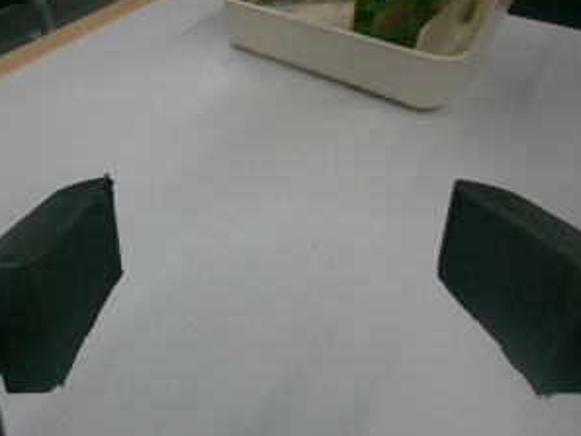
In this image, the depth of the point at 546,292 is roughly 0.079 m.
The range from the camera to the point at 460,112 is 0.357 m.
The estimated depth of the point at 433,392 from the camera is 0.204 m.
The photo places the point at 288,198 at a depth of 0.282 m.
